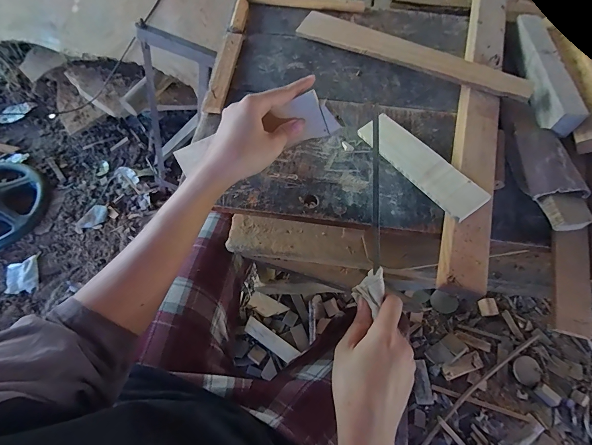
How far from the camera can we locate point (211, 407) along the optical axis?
0.402 m

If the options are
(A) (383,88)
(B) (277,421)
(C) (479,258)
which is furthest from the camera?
(A) (383,88)

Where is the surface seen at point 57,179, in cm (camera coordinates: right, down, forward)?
(-94.6, -17.1, 128.3)

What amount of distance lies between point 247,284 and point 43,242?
76.0cm

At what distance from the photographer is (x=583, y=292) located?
37.6 cm

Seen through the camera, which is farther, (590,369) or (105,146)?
(105,146)

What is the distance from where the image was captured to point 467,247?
0.372 m

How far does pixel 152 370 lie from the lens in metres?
0.440

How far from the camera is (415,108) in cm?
49.4

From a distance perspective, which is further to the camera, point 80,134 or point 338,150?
point 80,134

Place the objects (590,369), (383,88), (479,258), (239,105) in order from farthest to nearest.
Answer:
(590,369) → (383,88) → (479,258) → (239,105)

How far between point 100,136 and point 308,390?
4.571 feet

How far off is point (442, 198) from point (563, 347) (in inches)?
41.20

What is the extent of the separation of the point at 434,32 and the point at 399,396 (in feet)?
1.897

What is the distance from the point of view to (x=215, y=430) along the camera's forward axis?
0.349 m

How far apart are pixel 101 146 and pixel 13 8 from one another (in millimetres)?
610

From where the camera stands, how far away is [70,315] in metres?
0.307

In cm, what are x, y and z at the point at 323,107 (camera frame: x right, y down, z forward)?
(3.0, -12.3, 34.5)

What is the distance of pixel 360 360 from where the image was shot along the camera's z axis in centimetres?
27.8

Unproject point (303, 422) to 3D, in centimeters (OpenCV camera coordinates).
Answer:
(1.0, 27.4, 43.3)

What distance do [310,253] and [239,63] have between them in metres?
0.336

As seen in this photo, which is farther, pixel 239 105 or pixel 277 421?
pixel 277 421

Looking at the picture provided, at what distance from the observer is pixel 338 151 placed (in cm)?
47.1
